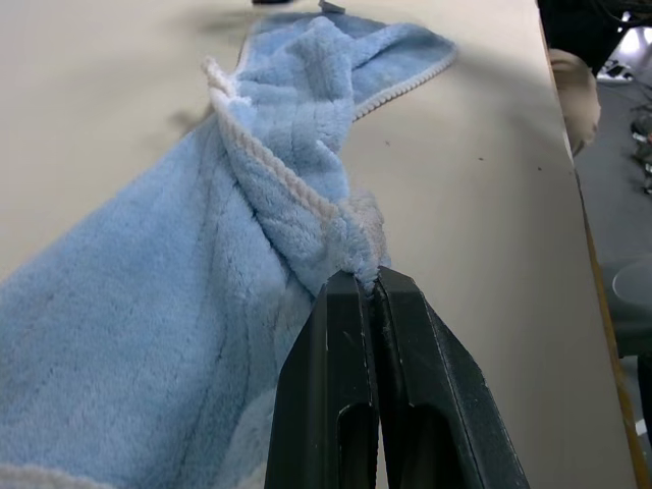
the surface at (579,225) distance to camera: 21.7 cm
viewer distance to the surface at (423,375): 6.2 cm
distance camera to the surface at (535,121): 29.6 cm
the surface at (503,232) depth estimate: 20.6 cm
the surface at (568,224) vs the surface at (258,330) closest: The surface at (258,330)
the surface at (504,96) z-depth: 32.0 cm
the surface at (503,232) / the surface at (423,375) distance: 16.5 cm
